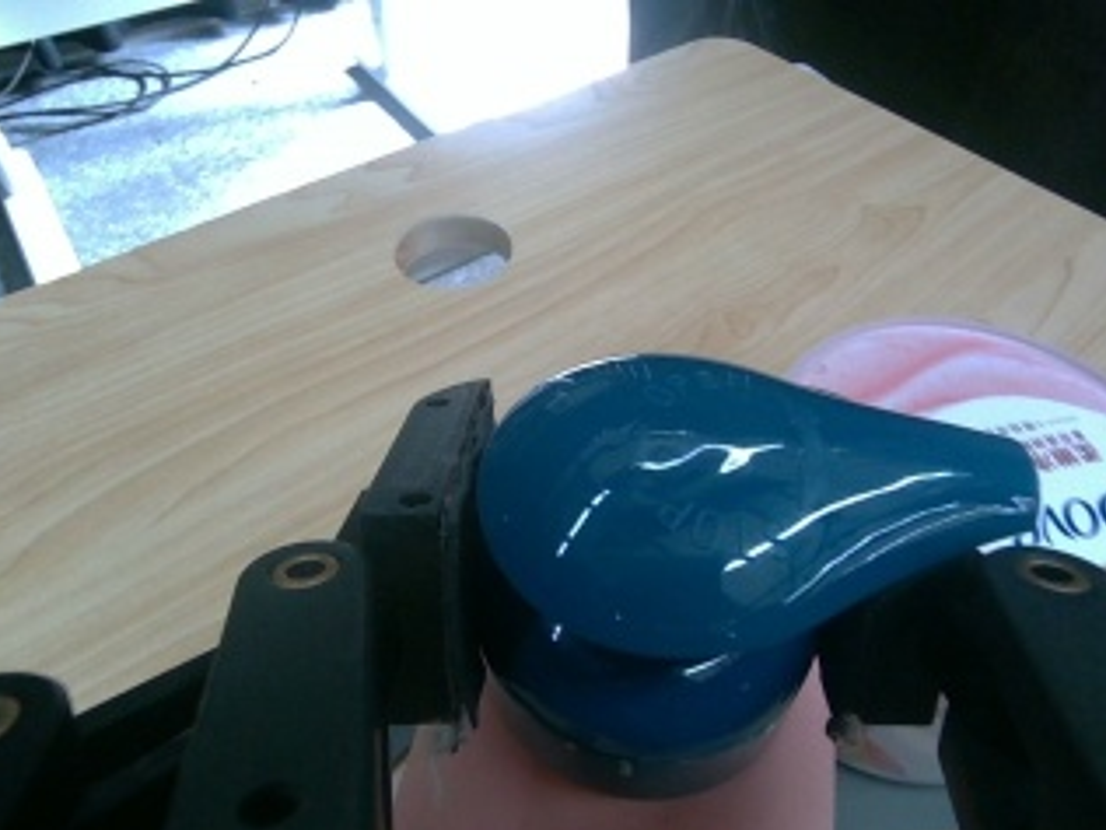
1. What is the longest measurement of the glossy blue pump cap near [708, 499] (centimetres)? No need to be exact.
6
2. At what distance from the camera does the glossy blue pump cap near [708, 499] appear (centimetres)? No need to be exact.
8
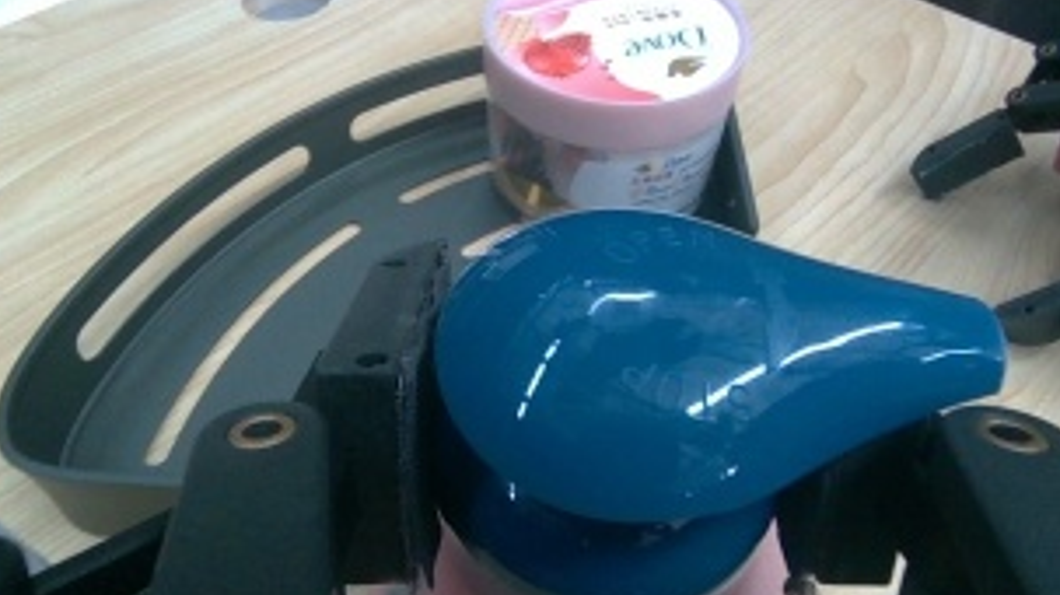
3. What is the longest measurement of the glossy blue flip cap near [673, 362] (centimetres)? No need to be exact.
6
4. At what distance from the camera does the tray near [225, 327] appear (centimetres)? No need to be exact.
27
